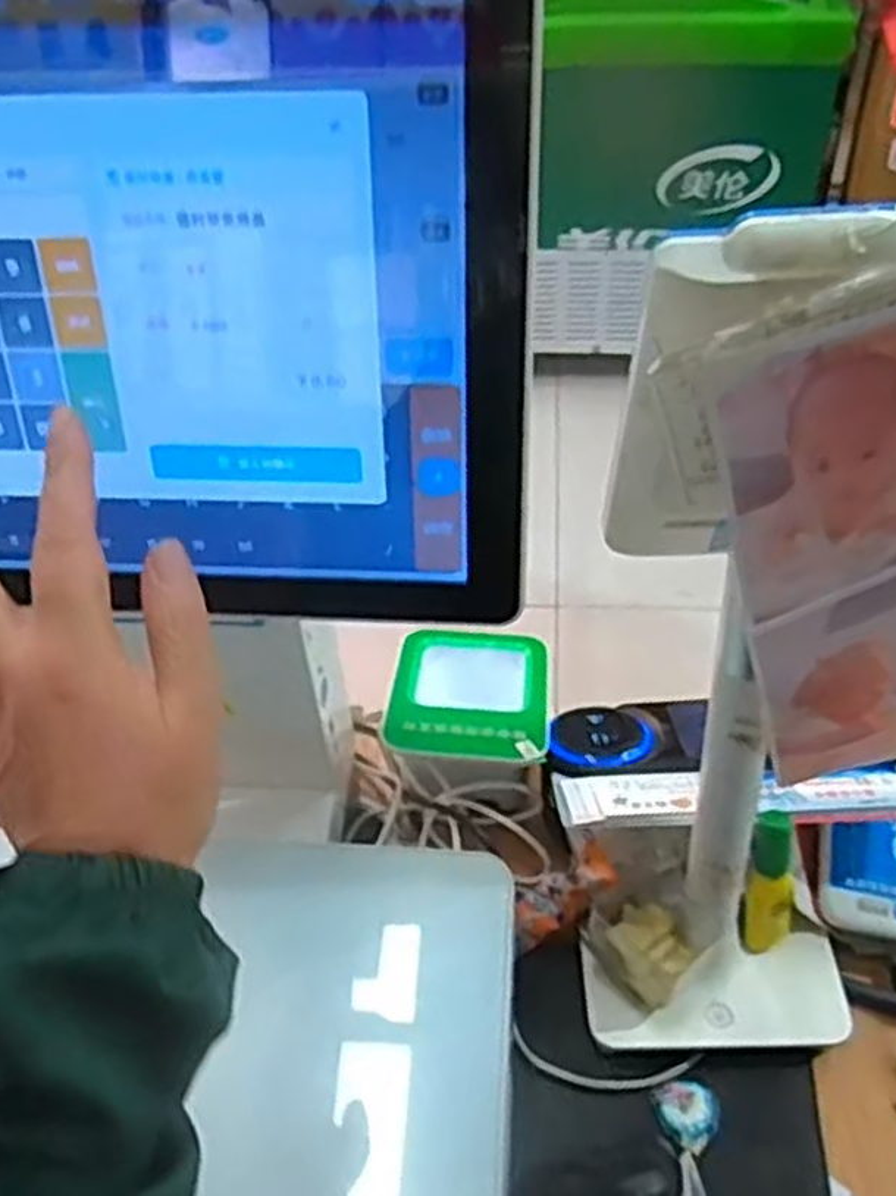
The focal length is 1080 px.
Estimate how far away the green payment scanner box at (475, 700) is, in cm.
74.1
